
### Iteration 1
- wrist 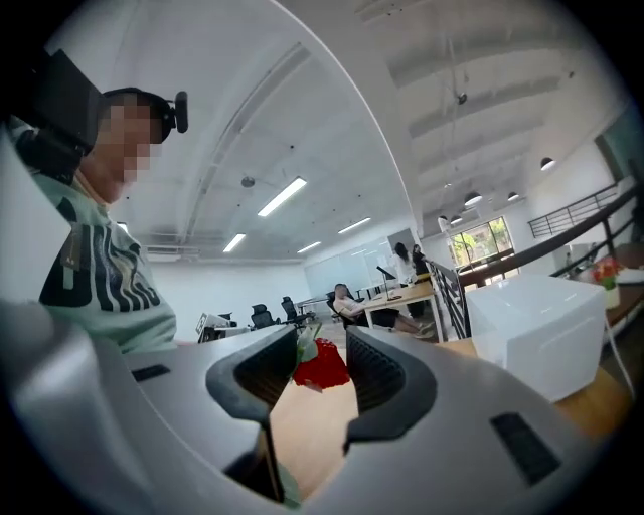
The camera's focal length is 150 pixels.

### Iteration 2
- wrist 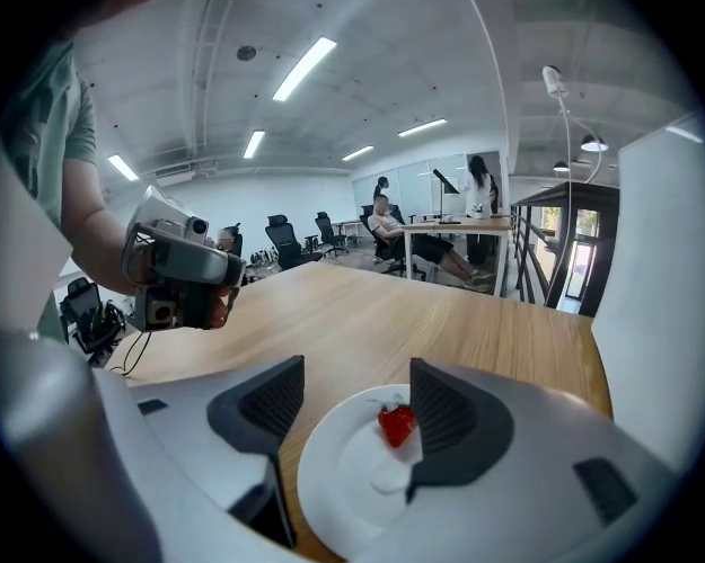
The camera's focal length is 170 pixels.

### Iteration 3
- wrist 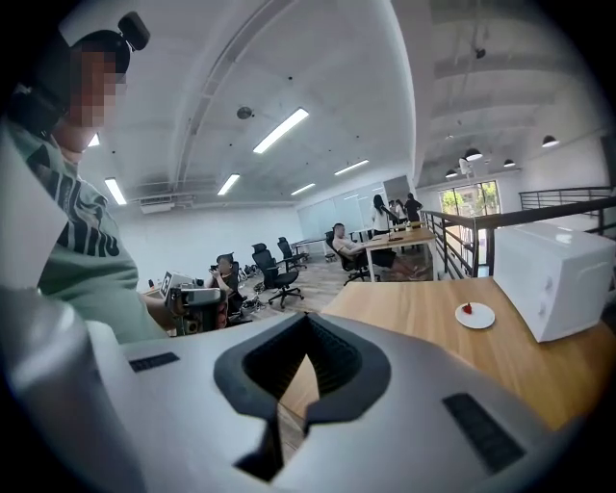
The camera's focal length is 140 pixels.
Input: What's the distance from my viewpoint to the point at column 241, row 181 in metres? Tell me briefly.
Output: Estimated at 4.87 m.
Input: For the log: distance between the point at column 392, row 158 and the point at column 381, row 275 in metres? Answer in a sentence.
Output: It's about 4.36 m.
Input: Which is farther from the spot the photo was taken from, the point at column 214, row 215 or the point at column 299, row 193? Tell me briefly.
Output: Probably the point at column 299, row 193.
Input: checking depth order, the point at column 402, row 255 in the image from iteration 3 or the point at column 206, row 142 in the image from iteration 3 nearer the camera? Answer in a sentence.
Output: The point at column 206, row 142 in the image from iteration 3 is the nearer one.
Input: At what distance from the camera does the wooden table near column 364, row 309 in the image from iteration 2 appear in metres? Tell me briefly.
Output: Looks like 0.33 m.
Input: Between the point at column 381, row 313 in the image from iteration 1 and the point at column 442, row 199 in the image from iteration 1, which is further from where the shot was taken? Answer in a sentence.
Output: The point at column 442, row 199 in the image from iteration 1 is farther.
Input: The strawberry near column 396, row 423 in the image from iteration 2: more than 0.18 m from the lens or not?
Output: no
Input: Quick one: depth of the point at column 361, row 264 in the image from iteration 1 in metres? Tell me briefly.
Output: About 5.69 m from the camera.
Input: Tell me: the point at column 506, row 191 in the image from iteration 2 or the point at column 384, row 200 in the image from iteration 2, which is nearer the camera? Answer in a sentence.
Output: The point at column 384, row 200 in the image from iteration 2 is nearer.
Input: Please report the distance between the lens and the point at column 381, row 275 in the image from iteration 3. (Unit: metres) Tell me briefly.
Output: 2.58 m or so.
